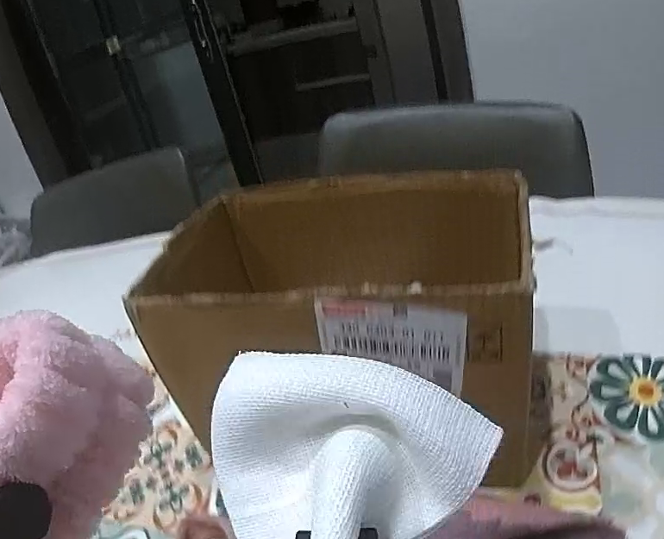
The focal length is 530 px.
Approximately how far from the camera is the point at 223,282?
16.21 inches

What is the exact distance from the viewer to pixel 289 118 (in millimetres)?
3501

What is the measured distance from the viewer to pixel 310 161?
3.083 meters

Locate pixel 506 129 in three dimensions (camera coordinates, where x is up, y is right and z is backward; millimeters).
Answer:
(188, 218, -645)

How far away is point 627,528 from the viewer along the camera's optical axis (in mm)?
252

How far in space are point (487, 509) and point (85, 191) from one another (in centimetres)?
84.1

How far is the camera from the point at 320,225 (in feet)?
1.312

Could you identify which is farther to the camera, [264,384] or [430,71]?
[430,71]

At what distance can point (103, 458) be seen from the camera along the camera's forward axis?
0.411 ft

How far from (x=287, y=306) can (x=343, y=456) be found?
15.1cm

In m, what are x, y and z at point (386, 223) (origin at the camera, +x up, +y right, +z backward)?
(0.034, 0.039, -0.383)

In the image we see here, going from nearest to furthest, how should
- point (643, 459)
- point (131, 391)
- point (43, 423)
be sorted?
1. point (43, 423)
2. point (131, 391)
3. point (643, 459)

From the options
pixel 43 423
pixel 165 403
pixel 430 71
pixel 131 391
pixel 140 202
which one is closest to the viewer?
pixel 43 423

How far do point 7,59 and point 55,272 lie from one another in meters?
1.356

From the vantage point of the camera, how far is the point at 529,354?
23.9cm

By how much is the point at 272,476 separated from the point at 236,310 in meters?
0.156

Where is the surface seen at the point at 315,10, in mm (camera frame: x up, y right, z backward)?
(1817, -112, -3383)

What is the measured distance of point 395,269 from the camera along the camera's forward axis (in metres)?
0.400

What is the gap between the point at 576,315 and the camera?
1.409 feet

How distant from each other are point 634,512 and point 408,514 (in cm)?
24.1

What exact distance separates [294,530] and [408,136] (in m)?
0.642

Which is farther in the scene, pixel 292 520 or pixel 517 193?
pixel 517 193

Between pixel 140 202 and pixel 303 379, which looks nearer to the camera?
pixel 303 379
